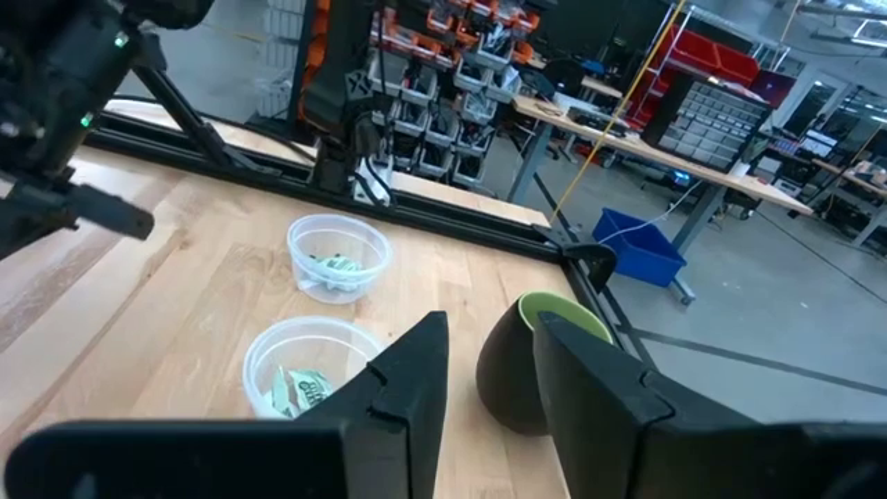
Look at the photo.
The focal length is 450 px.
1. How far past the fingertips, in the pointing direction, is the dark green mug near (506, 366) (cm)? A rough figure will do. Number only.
21
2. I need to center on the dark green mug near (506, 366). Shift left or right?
right
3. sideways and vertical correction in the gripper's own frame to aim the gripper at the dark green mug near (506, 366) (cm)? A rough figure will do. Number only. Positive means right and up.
4, -16
